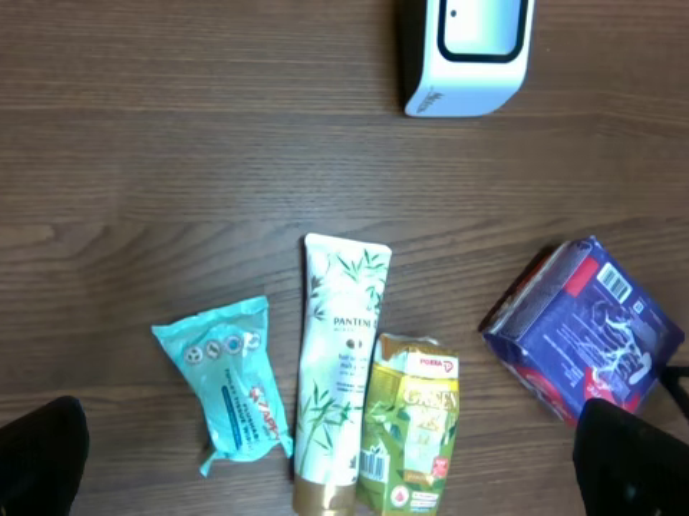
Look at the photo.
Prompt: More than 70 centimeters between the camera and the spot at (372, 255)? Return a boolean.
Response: false

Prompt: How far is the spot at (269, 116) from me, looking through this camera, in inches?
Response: 15.1 inches

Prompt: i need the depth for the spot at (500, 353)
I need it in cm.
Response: 41.2 centimeters

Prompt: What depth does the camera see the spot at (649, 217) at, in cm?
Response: 47.6 centimeters

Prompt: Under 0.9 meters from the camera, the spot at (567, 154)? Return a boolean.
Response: true

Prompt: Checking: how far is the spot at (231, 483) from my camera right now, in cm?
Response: 36.5 centimeters

